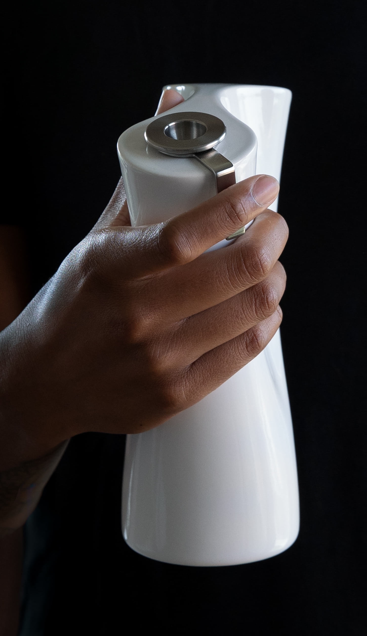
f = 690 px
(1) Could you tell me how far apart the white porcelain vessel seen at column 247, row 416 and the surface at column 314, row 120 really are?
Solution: They're about 22.3 centimeters apart.
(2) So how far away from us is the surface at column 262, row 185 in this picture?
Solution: The depth is 29.2 centimeters.
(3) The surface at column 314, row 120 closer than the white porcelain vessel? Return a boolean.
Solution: false
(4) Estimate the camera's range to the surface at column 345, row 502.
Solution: The depth is 48.3 centimeters.
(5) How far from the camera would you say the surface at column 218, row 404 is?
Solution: It's roughly 35.5 centimeters from the lens.
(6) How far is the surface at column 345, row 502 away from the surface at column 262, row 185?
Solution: The distance is about 27.8 centimeters.
